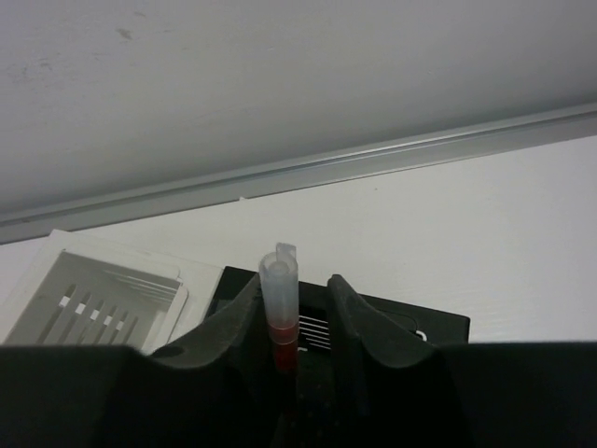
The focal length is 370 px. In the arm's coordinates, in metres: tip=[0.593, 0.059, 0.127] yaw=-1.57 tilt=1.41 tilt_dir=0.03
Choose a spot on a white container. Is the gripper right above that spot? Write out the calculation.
White container: pixel (90, 289)
Going straight down, the gripper lands at: (301, 291)
Error right in the image ~ -0.128 m
Error up in the image ~ 0.022 m
Image right, in the arm's axes = (cos(yaw), sin(yaw)) = (cos(-1.57), sin(-1.57)) = (0.001, -1.000)
Image up, in the arm's axes = (-sin(yaw), cos(yaw)) = (1.000, 0.001)
Move = error right * image right + error up * image up = -0.128 * (0.001, -1.000) + 0.022 * (1.000, 0.001) = (0.022, 0.128) m
Target = tip + move = (0.593, 0.059) + (0.022, 0.128) = (0.615, 0.187) m
Distance to move = sqrt(0.022**2 + 0.128**2) = 0.130 m
Lined up (within 0.02 m)? 0.130 >= 0.02, so no
